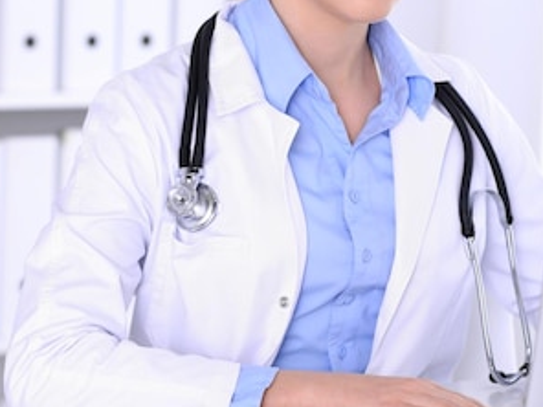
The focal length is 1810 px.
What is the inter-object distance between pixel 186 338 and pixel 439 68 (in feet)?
1.55

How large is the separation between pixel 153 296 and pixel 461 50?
1.60 metres

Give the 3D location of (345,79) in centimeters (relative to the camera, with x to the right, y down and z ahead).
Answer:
(9, -14, 211)

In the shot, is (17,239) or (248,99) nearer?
(248,99)

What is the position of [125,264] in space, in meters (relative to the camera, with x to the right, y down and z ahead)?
(-0.15, 0.06, 1.90)

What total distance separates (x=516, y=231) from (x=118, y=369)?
2.09 ft

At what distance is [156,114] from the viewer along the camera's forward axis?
1.96m

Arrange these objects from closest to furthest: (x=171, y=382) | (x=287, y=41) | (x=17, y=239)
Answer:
(x=171, y=382)
(x=287, y=41)
(x=17, y=239)

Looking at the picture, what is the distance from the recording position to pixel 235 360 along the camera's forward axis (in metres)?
2.00

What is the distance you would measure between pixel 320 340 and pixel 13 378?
1.26 feet

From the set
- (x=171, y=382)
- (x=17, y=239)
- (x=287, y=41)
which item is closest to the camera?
(x=171, y=382)

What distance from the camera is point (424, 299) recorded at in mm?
2057

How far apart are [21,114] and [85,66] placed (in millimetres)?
270

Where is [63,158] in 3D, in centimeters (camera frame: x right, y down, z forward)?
(-36, -8, 314)

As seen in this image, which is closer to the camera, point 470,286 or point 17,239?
point 470,286

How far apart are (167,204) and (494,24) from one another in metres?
1.60

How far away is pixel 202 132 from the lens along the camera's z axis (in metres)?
1.94

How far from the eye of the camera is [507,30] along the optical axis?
341 centimetres

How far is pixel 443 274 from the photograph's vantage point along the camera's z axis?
207 cm

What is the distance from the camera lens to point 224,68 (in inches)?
79.7

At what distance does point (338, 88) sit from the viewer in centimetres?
210

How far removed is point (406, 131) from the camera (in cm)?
207
